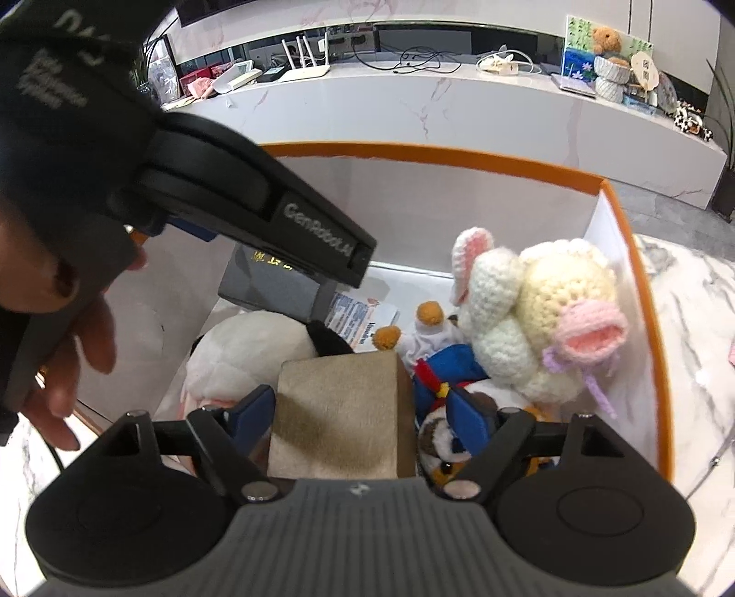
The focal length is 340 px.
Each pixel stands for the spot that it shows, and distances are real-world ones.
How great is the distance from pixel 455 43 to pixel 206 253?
1.315 metres

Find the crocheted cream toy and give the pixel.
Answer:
(542, 316)

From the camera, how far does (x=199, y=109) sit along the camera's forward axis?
1.184 meters

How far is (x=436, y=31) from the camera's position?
0.977 meters

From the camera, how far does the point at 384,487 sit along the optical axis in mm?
58

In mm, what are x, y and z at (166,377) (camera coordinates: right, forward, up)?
(-162, 249, -56)

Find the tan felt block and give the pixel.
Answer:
(340, 413)

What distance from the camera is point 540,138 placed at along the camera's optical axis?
0.969 metres

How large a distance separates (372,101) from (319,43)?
0.375m

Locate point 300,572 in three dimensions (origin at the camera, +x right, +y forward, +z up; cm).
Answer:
(-0.8, 3.7, -3.6)

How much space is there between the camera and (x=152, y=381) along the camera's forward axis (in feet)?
0.775

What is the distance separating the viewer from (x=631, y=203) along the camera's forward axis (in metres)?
0.915

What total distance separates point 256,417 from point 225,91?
149.7 cm

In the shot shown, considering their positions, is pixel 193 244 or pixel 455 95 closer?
pixel 193 244

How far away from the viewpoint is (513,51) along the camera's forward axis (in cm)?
93.5

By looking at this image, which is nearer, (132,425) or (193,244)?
(132,425)

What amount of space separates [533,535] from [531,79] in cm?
132.2

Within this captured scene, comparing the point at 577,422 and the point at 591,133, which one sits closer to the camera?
the point at 577,422

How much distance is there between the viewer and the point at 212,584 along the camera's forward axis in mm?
32
